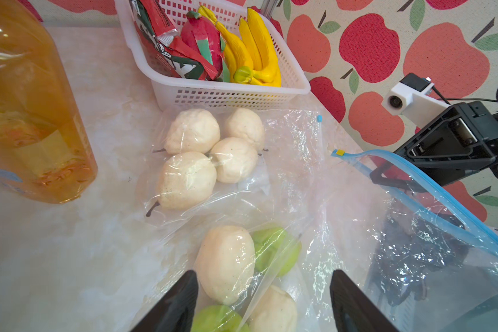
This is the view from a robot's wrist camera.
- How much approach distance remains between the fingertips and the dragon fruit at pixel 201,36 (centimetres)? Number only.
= 38.0
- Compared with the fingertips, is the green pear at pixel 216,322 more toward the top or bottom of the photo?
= bottom
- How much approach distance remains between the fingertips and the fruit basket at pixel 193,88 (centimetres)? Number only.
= 26.3
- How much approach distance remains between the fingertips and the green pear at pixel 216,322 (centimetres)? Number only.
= 5.5
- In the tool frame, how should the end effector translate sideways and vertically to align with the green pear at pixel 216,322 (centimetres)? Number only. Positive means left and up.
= [5.4, -14.6]
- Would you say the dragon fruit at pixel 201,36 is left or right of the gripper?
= left
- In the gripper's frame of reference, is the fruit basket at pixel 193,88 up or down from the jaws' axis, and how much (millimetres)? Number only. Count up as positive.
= 57
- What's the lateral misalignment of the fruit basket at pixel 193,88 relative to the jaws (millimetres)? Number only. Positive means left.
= 113
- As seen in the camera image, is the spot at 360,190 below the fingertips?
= no
